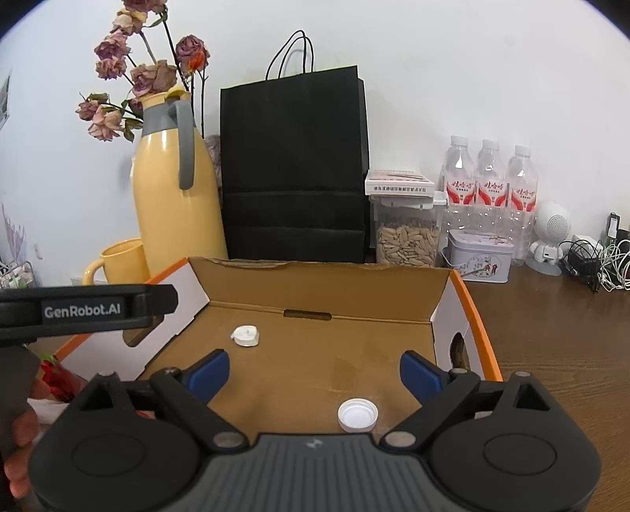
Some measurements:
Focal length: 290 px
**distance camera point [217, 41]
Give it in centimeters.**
Maybe 44.6 cm.

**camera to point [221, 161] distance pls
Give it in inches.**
About 18.4 in.

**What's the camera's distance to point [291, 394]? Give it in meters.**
About 0.238 m.

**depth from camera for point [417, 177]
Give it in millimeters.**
406 mm, roughly.

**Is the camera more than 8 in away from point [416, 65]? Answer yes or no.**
Yes

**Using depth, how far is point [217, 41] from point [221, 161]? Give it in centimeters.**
Looks like 31.4 cm.

